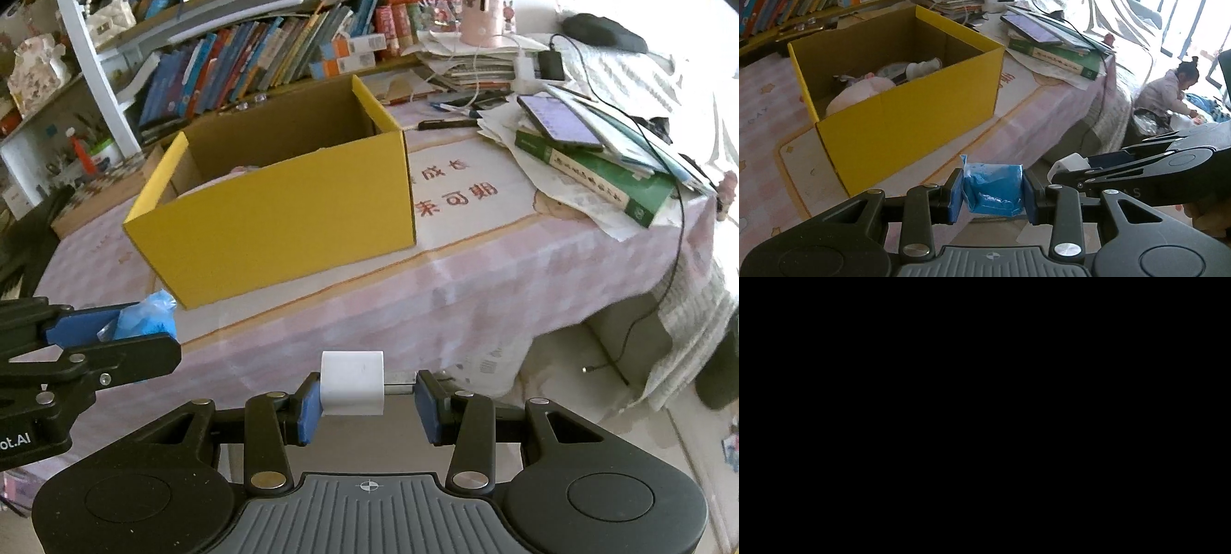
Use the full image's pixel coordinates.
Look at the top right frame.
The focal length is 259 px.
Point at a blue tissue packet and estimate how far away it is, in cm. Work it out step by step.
Pixel: (993, 190)
Edges: (992, 163), (992, 215)
Size in pixels = 215 - 163 = 52 px
Physical size: about 2.8 cm
Distance from the camera = focal length * physical size / size in pixels = 259 * 2.8 / 52 = 13.9 cm
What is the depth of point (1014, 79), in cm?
48.1
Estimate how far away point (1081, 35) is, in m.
0.605
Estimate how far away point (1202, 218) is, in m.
0.114
